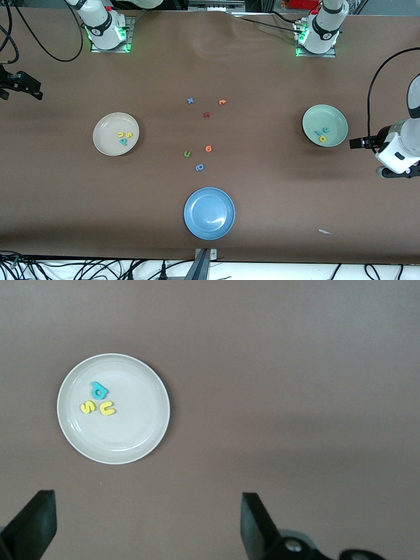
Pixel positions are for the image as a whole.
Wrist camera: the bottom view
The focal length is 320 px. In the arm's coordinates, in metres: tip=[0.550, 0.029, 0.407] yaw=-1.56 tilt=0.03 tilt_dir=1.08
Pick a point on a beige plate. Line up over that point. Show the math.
Beige plate: pixel (138, 424)
Where the gripper would land: (169, 394)
Error right in the image ≈ -0.056 m
Error up in the image ≈ -0.053 m
Image right, in the arm's axes = (cos(yaw), sin(yaw)) = (cos(-1.56), sin(-1.56)) = (0.011, -1.000)
Image up, in the arm's axes = (-sin(yaw), cos(yaw)) = (1.000, 0.011)
Move = error right × image right + error up × image up = -0.056 × (0.011, -1.000) + (-0.053) × (1.000, 0.011) = (-0.054, 0.055) m
New position = tip + move = (0.550, 0.029) + (-0.054, 0.055) = (0.496, 0.084) m
Length of the move = √((-0.054)² + 0.055²) = 0.077 m
Already lined up (within 0.02 m)? 0.077 ≥ 0.02, so no
